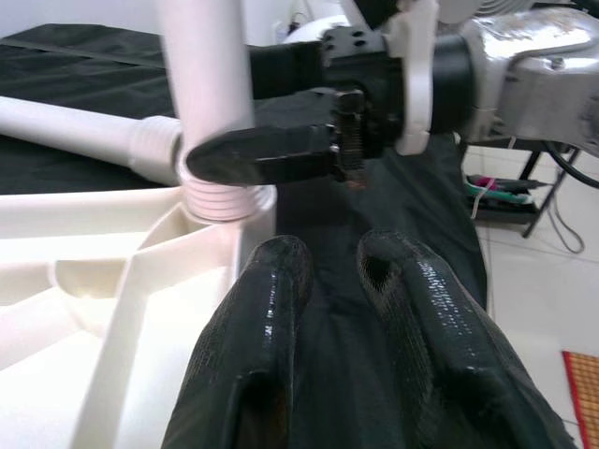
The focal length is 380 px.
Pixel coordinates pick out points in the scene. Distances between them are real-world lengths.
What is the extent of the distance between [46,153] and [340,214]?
225mm

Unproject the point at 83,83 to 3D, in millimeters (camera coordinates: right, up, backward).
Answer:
(-227, 155, -399)

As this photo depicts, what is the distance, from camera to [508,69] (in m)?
0.153

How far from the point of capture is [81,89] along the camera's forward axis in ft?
1.279

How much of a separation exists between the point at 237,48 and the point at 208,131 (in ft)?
0.119

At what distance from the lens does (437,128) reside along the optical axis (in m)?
0.171

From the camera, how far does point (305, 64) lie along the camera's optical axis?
7.42 inches

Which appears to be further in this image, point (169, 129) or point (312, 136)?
point (169, 129)

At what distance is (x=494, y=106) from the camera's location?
0.163m

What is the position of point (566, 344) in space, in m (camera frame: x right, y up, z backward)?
(0.663, -0.284, -0.900)

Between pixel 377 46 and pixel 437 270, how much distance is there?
11.6 cm

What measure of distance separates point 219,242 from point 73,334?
76 millimetres

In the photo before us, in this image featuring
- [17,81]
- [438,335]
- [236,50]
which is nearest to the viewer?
[438,335]

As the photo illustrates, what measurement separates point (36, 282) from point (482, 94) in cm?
22.2

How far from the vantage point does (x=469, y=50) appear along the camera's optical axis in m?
0.159

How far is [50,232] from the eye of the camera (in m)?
0.211

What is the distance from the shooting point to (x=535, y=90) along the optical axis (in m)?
0.155

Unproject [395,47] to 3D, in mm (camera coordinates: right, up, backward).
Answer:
(40, 72, -148)

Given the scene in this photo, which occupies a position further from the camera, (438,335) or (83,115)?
(83,115)

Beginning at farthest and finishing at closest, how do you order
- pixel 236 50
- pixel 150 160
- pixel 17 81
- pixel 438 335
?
pixel 17 81
pixel 150 160
pixel 236 50
pixel 438 335

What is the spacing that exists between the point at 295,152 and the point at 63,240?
15.0 cm

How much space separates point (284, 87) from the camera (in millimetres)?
194

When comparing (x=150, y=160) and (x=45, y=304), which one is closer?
(x=45, y=304)
